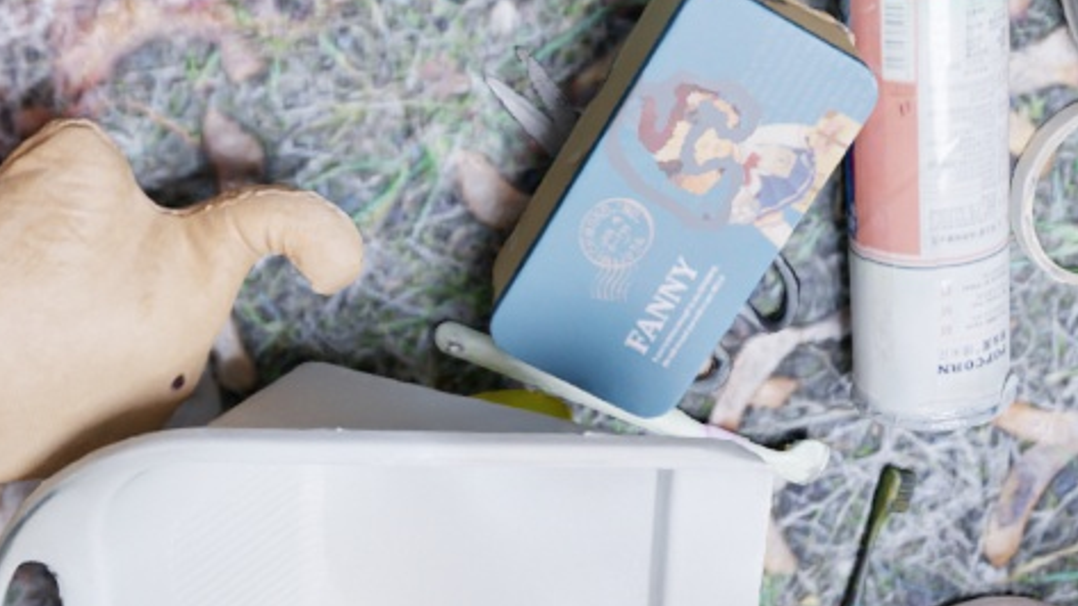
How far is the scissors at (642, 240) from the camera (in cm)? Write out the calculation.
Edges: (782, 21), (563, 382)
True size across the view ≈ 17.4 cm
Apparent size = sqrt((782 - 563)^2 + (382 - 21)^2) = 422 px
Focal length ≈ 2090 px
Distance = focal length * true size / apparent size = 2090 * 17.4 / 422 = 86.2 cm
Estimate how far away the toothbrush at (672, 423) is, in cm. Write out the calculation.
Edges: (432, 341), (826, 470)
True size across the view ≈ 17.7 cm
Apparent size = sqrt((826 - 432)^2 + (470 - 341)^2) = 415 px
Distance = focal length * true size / apparent size = 2090 * 17.7 / 415 = 89.1 cm
